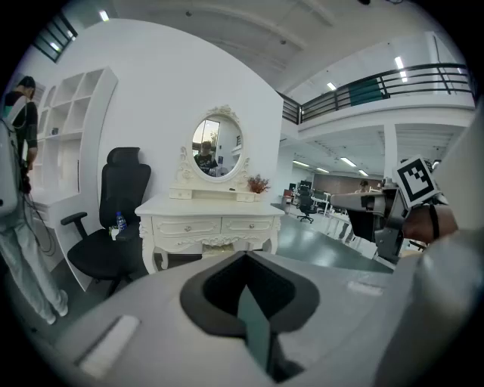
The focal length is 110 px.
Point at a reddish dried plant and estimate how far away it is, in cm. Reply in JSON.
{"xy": [258, 184], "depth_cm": 108.8}
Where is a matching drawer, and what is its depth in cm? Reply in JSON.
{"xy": [231, 224], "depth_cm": 70.3}
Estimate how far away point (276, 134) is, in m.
1.16
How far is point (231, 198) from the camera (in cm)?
101.1
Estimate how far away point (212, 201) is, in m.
0.88
